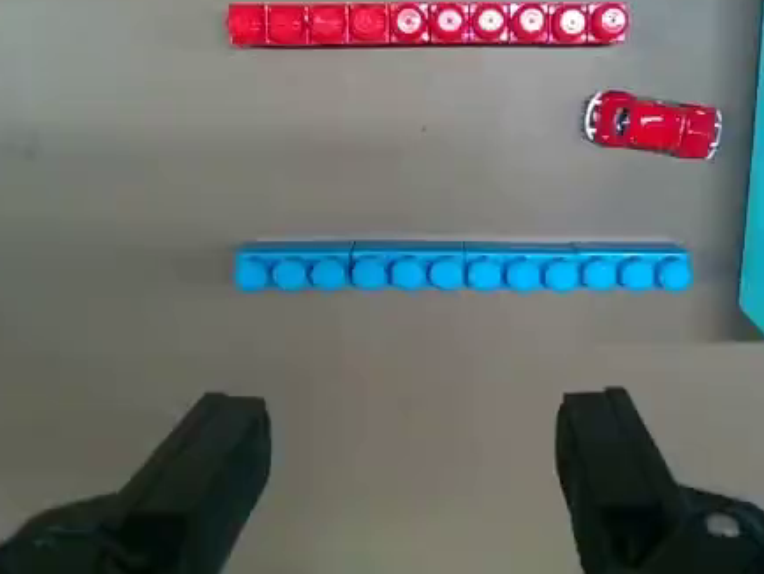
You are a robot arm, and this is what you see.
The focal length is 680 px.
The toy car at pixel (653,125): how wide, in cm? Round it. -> My estimate is 4 cm.
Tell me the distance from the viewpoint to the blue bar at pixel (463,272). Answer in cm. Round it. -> 57 cm, roughly.
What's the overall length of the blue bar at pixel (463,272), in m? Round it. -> 0.38 m, roughly.
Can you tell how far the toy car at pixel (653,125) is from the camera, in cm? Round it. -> The camera is 56 cm from the toy car at pixel (653,125).
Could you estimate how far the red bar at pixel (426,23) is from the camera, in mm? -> Estimated at 528 mm.
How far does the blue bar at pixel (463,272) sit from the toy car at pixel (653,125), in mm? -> Estimated: 199 mm.
